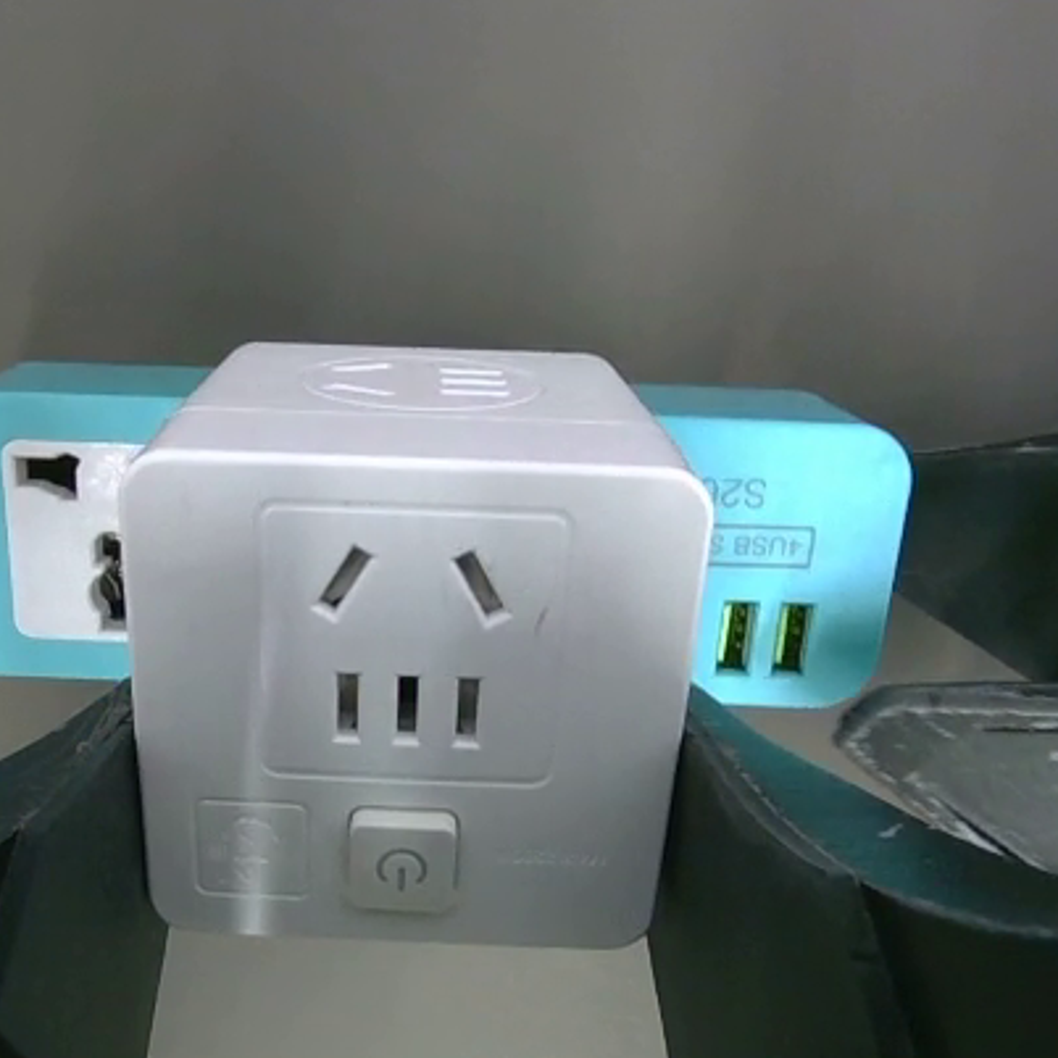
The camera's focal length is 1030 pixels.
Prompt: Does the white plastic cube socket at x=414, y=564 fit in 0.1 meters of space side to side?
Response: Yes.

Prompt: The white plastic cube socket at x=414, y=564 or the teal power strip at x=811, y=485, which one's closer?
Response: The white plastic cube socket.

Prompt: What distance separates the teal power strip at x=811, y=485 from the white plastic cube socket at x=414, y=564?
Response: Approximately 8.8 centimeters.

